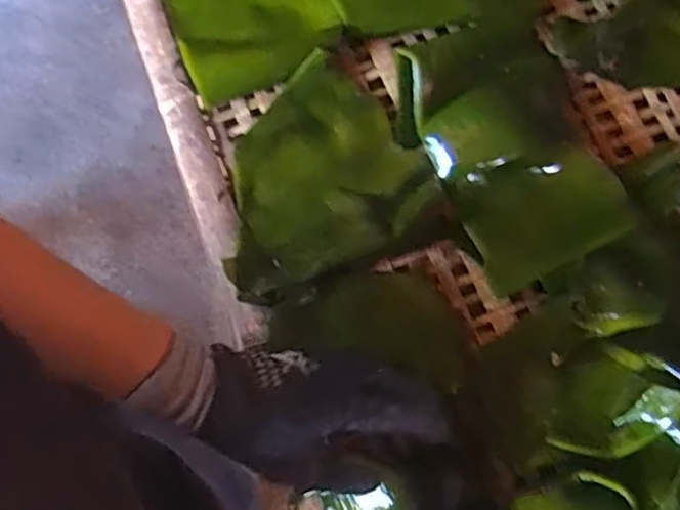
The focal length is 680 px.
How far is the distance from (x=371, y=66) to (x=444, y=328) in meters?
0.26

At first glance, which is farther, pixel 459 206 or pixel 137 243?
pixel 137 243

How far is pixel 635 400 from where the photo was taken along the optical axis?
55.8 cm

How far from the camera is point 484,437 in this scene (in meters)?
0.59

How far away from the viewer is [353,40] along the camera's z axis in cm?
67.9

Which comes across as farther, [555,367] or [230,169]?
[230,169]

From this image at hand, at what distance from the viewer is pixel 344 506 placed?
23.83 inches

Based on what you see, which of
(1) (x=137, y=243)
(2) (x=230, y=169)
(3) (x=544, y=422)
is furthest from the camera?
(1) (x=137, y=243)

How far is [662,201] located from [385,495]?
35.9cm

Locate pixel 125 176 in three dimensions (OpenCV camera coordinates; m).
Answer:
(-0.508, -0.185, 1.618)

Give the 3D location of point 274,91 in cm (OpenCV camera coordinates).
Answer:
(-6.2, -15.6, 65.5)

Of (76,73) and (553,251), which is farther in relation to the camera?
(76,73)

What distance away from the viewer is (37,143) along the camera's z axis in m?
1.66

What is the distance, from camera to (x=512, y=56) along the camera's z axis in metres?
0.66

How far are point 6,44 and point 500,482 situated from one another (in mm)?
1699

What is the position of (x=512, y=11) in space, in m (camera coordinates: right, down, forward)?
(0.169, -0.238, 0.670)

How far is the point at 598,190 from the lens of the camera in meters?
0.58

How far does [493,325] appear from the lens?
1.986 feet

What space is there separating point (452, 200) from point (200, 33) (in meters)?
0.31

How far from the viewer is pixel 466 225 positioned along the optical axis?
613 mm

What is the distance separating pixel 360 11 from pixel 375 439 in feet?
1.36

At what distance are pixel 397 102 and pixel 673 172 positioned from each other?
25.8cm

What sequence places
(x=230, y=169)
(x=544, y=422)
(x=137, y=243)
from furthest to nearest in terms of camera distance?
(x=137, y=243) > (x=230, y=169) > (x=544, y=422)
